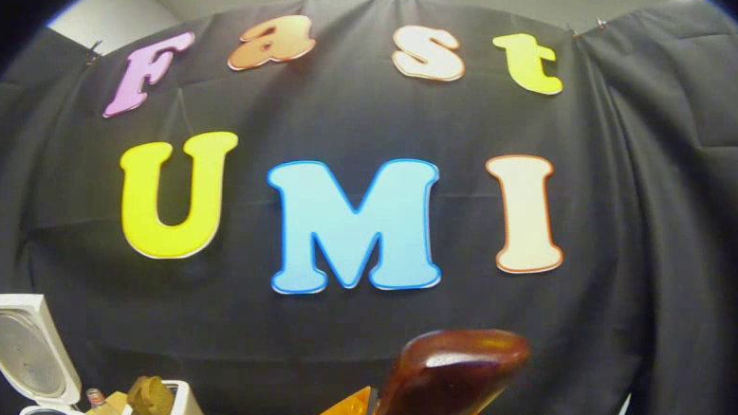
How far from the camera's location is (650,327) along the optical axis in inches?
17.48

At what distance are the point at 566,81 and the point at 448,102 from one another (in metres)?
0.48

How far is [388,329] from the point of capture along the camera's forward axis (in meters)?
0.58

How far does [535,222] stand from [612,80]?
0.69 m

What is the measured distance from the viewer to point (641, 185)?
0.57 m

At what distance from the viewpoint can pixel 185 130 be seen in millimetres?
629

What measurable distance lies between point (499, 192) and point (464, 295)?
27.2 cm

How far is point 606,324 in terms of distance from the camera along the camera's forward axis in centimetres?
53.6

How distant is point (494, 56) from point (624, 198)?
1.912 ft

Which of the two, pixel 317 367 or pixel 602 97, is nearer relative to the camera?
pixel 317 367

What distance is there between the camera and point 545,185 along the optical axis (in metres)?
0.66

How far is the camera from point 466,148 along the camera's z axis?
66.5 centimetres

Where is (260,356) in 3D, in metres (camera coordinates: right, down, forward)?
(-0.242, 0.348, 0.551)

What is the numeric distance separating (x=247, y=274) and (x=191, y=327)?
0.21 m

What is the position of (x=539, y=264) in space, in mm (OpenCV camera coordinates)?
(389, 135, 611)

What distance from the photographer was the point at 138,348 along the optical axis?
0.53 metres

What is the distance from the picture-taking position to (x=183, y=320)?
0.55 metres

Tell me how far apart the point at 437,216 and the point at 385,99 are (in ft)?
1.09

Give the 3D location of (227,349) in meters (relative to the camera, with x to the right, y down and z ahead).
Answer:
(-0.320, 0.332, 0.549)

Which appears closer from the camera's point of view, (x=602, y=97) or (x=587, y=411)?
(x=587, y=411)

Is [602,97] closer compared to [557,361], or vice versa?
[557,361]
